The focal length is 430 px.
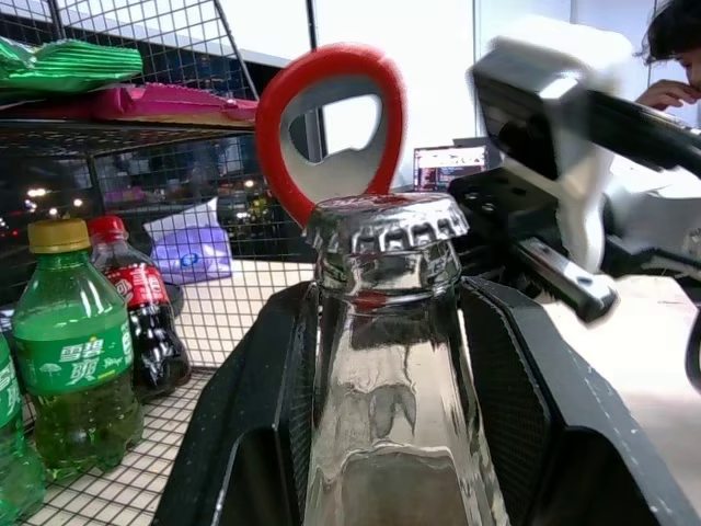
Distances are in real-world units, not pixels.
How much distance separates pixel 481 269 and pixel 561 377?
107 mm

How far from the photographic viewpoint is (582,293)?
12.8 cm

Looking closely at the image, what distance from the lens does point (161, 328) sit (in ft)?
1.14

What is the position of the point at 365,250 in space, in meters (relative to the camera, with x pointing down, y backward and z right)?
(-0.003, -0.079, 0.002)

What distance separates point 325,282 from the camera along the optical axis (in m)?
0.09

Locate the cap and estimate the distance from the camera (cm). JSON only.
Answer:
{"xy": [386, 224], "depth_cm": 7.9}

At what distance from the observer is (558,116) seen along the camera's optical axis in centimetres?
12.4

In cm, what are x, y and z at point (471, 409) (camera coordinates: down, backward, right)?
(2.9, -8.6, 2.4)

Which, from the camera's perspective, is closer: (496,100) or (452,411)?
(452,411)

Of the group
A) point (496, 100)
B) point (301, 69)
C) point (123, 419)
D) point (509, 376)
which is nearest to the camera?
point (509, 376)

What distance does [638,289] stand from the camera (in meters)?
0.50

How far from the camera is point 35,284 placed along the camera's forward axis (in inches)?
9.87

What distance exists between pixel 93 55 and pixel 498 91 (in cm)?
15.6

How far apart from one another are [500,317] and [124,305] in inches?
10.73

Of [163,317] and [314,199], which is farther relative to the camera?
[163,317]

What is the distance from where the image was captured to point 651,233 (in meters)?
0.19

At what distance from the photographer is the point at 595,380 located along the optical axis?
0.06m

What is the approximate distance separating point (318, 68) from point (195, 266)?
614 millimetres
